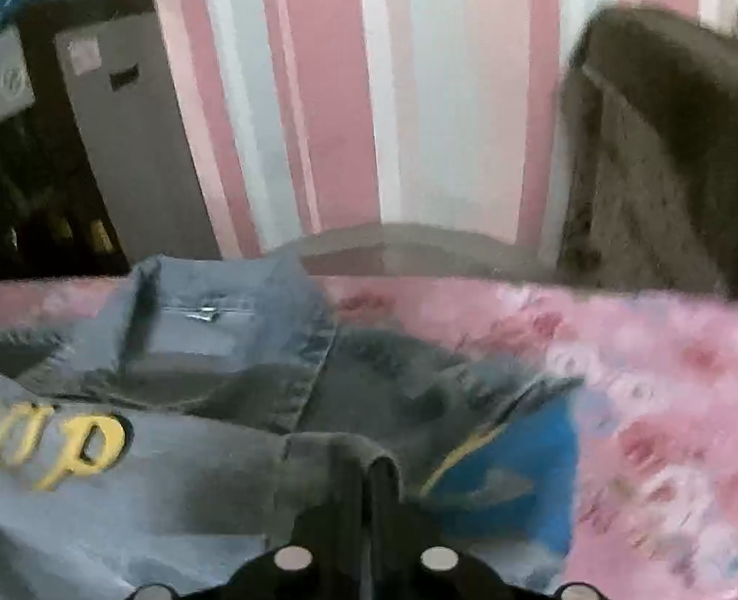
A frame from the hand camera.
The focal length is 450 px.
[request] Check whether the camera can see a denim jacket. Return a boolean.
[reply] true
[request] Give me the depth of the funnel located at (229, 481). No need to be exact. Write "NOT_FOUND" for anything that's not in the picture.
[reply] NOT_FOUND
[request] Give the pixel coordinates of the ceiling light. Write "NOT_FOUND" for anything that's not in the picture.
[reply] NOT_FOUND
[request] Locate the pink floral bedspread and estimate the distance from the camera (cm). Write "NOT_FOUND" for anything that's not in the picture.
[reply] (728, 456), 16 cm
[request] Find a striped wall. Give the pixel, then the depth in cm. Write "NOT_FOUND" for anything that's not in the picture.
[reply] (434, 52), 60 cm
